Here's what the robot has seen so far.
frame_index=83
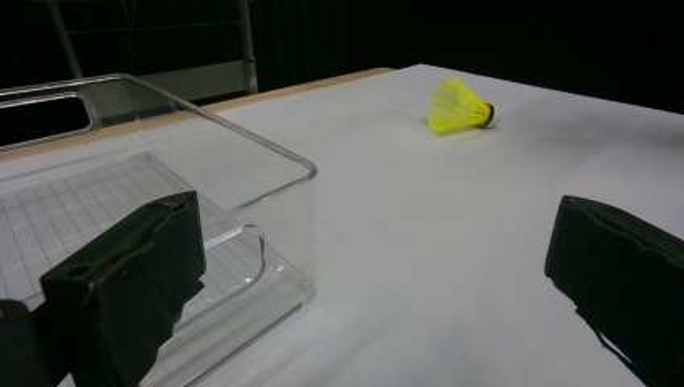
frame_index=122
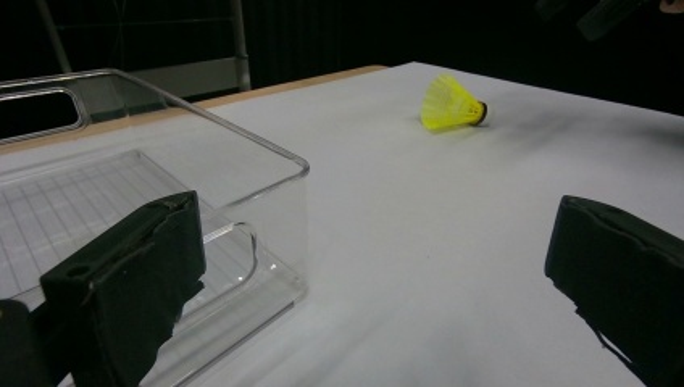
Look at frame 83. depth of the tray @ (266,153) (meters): 0.18
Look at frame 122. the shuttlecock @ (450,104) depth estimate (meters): 0.39
